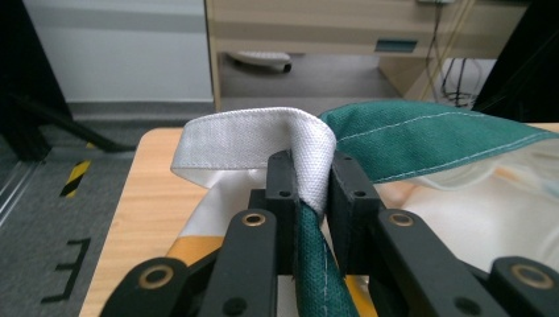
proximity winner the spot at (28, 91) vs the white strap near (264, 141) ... the white strap near (264, 141)
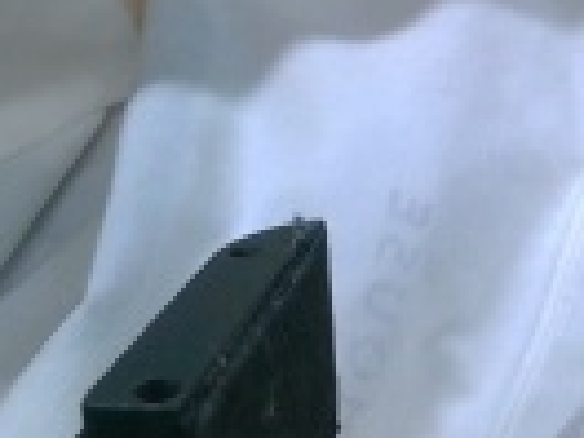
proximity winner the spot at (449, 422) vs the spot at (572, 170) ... the spot at (449, 422)
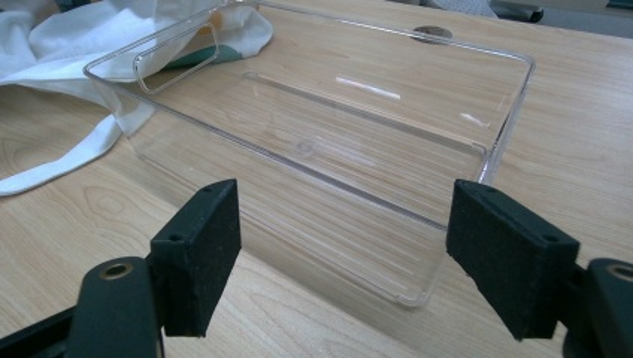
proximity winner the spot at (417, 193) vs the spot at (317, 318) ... the spot at (317, 318)
